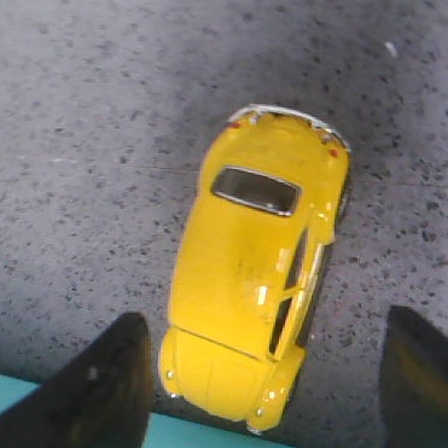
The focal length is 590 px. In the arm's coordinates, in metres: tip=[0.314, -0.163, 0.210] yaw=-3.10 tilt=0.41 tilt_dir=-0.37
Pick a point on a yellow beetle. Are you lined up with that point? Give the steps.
Yellow beetle: at (272, 199)
Where the gripper would land: (354, 264)
Error right in the image ≈ -0.020 m
Error up in the image ≈ 0.025 m
Image right, in the arm's axes = (cos(yaw), sin(yaw)) = (cos(-3.10), sin(-3.10)) = (-0.999, -0.042)
Image up, in the arm's axes = (-sin(yaw), cos(yaw)) = (0.042, -0.999)
Move = error right × image right + error up × image up = -0.020 × (-0.999, -0.042) + 0.025 × (0.042, -0.999) = (0.021, -0.024) m
New position = tip + move = (0.314, -0.163) + (0.021, -0.024) = (0.335, -0.187) m
Length of the move = √(0.021² + (-0.024)²) = 0.032 m
Lined up (within 0.02 m)? 0.032 ≥ 0.02, so no
